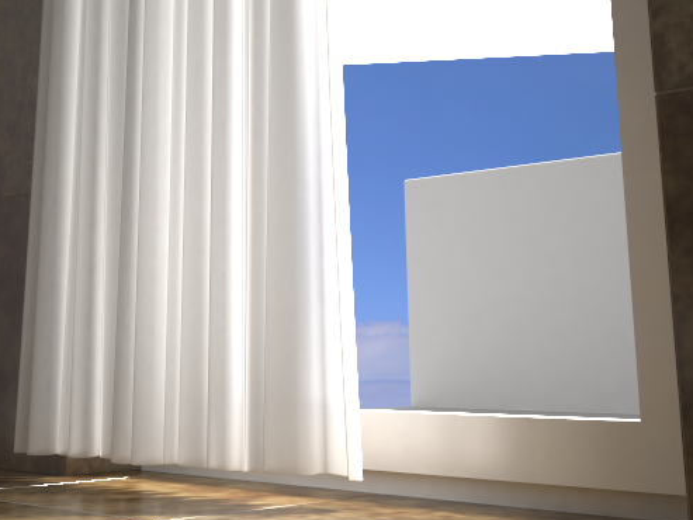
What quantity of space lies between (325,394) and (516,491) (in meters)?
0.21

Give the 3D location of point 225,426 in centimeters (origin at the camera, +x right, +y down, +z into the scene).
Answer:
(-13, 17, 128)

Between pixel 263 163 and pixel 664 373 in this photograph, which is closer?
pixel 664 373

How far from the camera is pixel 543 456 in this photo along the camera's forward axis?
1206 millimetres

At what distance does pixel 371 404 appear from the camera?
1567 cm

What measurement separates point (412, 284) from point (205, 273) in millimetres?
3142

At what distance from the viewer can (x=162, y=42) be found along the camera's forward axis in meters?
1.39

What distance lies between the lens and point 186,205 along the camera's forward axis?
1324 millimetres

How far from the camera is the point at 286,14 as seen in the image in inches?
48.7

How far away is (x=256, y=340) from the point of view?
1.25 metres

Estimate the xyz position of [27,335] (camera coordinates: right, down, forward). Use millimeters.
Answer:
(-392, 92, 1493)

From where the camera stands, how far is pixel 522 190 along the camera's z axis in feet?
13.6

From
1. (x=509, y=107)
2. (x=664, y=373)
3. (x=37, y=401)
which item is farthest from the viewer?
(x=509, y=107)

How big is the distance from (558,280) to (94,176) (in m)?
2.80

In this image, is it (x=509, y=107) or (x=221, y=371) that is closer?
(x=221, y=371)

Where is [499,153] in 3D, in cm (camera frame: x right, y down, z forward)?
(194, -137, 1570)

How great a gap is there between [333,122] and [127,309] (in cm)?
34

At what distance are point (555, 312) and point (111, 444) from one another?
2834 millimetres

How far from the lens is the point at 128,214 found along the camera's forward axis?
139cm

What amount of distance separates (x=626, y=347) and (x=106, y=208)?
274cm

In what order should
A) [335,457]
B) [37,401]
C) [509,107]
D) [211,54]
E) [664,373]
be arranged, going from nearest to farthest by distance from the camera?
[664,373]
[335,457]
[211,54]
[37,401]
[509,107]

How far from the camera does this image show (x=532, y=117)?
1569 cm

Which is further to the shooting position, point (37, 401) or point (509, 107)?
point (509, 107)
